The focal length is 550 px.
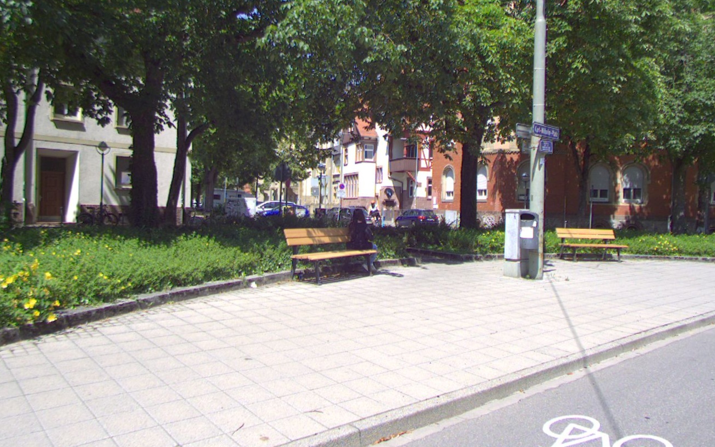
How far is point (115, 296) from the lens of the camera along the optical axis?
243 inches

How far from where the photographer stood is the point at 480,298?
27.0 ft

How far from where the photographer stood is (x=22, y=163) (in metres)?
23.6

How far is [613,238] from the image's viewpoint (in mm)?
17237

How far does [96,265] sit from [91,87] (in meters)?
6.33

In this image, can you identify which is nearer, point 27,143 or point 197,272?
point 197,272

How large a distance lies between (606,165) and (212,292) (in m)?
34.9

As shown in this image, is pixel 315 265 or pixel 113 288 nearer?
pixel 113 288

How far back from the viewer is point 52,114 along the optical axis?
81.2 ft

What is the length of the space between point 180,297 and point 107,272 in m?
1.00

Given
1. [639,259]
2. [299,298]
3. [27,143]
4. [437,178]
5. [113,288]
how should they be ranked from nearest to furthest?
[113,288], [299,298], [639,259], [27,143], [437,178]

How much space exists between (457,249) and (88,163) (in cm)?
1965

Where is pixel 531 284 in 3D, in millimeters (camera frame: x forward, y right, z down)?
(10071, 3114, 1052)

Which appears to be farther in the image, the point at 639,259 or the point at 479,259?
the point at 639,259

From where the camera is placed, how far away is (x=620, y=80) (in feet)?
53.0

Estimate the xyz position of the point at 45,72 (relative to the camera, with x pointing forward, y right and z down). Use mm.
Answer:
(9256, -5493, -2542)

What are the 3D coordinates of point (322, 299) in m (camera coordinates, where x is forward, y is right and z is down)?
(7.37, -0.48, 0.98)

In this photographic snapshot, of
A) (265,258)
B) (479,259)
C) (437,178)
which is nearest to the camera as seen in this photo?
(265,258)

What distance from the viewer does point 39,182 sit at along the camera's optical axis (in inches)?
980

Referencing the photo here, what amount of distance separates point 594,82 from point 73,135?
22.4m

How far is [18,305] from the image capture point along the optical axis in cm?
499

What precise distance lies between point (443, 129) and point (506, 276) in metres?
8.84

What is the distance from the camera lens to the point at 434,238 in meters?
16.3
